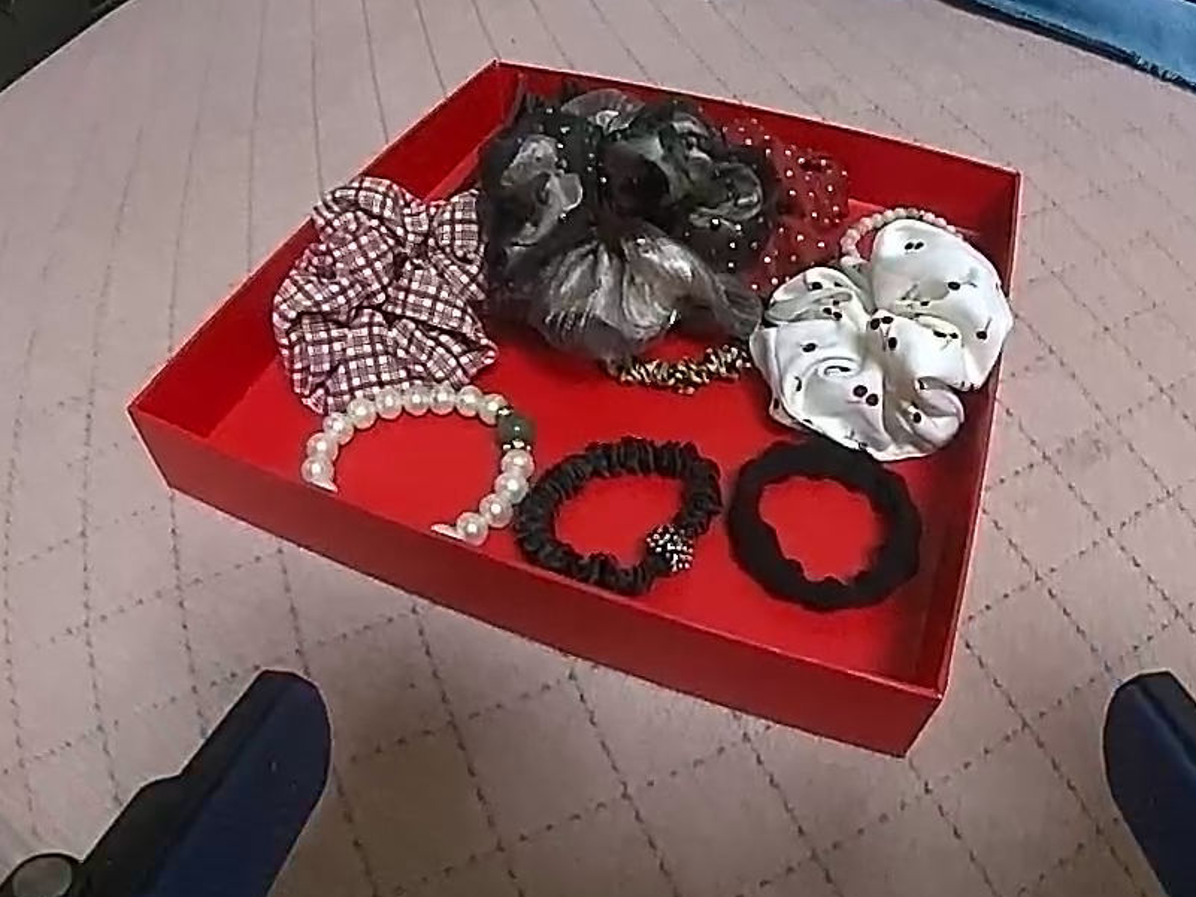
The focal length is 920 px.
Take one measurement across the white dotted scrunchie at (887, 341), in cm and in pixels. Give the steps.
True span ~ 7.8 cm
Edges: (823, 437), (945, 223)
Span in pixels = sqrt((945 - 823)**2 + (437 - 223)**2) = 246 px
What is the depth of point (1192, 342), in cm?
33.6
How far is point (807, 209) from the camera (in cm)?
32.1
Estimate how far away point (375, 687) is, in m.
0.220
